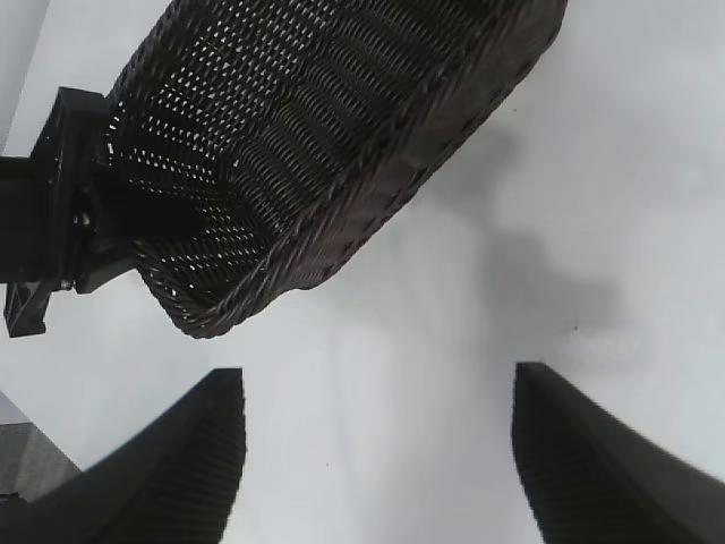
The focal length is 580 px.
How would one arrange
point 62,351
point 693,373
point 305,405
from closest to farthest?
point 693,373, point 305,405, point 62,351

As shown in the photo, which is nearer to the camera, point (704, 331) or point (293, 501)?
point (704, 331)

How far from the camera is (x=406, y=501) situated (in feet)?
1.120

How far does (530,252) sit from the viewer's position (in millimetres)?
332

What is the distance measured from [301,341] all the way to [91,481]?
320 mm

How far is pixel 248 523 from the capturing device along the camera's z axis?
1.318 feet

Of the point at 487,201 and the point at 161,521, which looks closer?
the point at 161,521

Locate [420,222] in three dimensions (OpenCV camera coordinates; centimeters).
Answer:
(3.5, -2.3, 37.1)

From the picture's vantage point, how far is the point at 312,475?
38.4 cm

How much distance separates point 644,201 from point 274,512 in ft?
0.995

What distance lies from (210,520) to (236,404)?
2.1 centimetres

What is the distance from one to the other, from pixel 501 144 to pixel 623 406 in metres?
0.162

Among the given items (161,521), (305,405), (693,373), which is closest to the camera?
(161,521)

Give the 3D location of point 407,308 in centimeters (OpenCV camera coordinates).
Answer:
(2.6, 3.1, 36.4)

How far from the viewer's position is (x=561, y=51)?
0.342 metres

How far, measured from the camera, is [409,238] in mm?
372

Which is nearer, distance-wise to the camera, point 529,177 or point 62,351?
point 529,177

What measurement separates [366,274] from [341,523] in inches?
6.20

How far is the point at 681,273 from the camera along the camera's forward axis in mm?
291

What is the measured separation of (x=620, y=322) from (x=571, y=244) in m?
0.049

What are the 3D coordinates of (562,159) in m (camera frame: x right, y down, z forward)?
(0.112, -0.057, 0.333)

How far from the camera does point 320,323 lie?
39.3 cm

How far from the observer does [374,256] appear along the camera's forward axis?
383 mm
